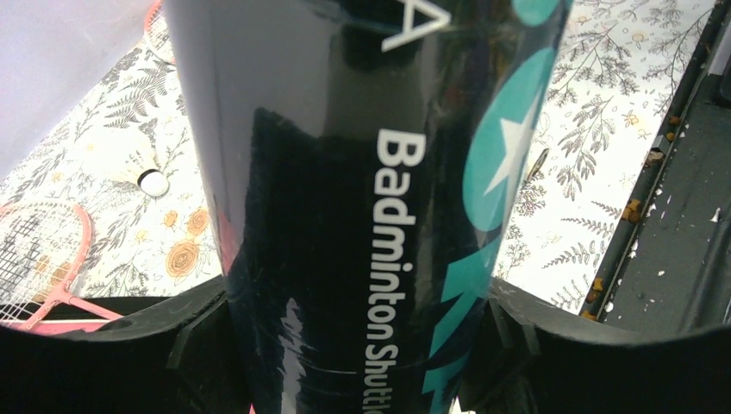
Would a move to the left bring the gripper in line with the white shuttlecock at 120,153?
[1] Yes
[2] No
1
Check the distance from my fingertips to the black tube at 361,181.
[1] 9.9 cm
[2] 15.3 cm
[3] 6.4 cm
1
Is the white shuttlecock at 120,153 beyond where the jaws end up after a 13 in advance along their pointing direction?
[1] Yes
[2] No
2
